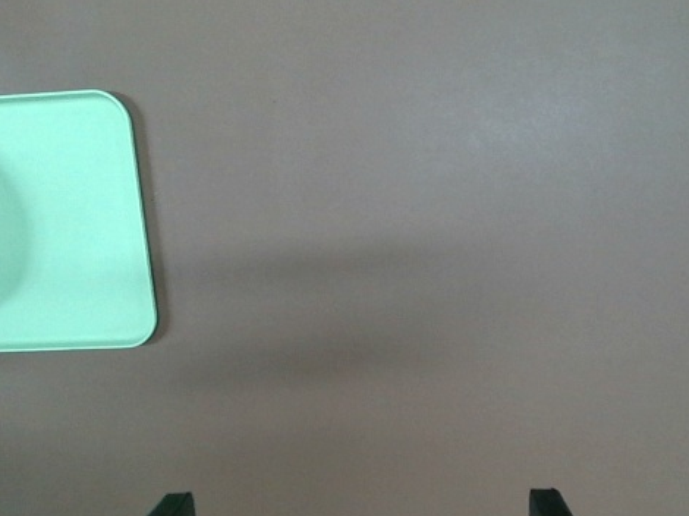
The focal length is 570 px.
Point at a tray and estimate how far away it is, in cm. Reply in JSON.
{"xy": [37, 169], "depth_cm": 57.9}
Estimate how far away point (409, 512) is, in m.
0.638
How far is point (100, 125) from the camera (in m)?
0.566
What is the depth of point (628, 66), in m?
0.530
